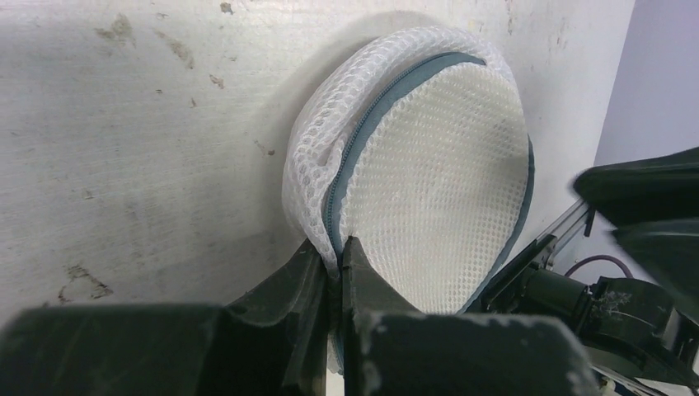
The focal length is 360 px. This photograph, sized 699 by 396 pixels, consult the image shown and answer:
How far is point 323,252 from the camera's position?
118 mm

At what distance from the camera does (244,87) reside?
0.402 feet

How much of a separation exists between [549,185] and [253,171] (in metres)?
0.381

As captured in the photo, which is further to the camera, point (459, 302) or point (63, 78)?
point (459, 302)

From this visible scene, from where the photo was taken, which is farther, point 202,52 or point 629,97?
point 629,97

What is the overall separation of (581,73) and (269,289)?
1.402ft

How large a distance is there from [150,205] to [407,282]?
12.9cm

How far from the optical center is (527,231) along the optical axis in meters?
0.393

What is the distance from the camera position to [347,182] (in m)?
0.125

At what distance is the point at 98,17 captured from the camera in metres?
0.090

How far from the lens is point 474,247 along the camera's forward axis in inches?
8.39

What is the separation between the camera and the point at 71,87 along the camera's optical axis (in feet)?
0.296

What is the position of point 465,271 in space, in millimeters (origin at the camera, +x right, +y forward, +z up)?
(70, 213, -41)

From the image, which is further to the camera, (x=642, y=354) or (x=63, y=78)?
(x=642, y=354)

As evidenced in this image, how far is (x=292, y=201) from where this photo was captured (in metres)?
0.123

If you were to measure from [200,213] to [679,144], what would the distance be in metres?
0.651

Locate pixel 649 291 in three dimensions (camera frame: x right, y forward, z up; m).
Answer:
(0.279, 0.325, -0.082)
